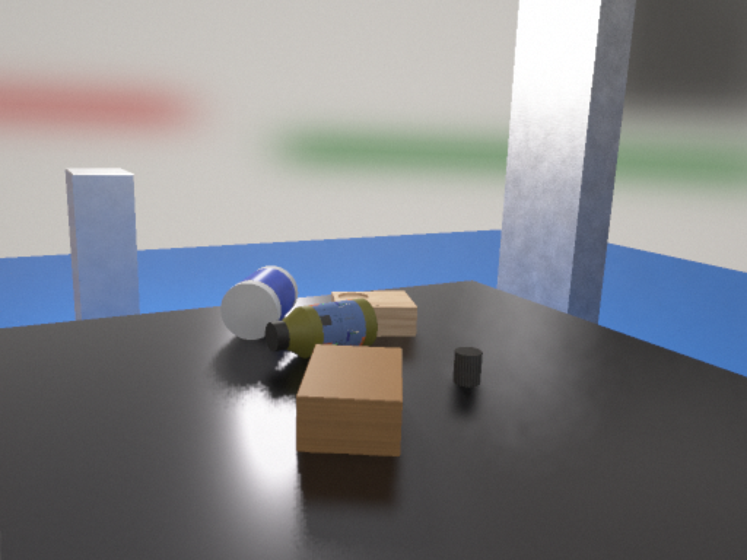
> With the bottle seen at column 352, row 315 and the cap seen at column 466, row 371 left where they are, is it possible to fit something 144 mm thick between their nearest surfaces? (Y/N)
N
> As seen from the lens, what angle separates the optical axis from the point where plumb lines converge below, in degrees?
around 77 degrees
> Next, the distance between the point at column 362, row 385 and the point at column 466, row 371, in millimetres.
around 152 mm
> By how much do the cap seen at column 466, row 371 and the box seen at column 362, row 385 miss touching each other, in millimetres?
around 62 mm
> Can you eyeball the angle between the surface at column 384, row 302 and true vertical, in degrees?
around 88 degrees
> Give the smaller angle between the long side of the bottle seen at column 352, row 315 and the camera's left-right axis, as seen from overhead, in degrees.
around 34 degrees
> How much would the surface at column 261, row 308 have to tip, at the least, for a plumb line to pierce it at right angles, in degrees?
around 90 degrees
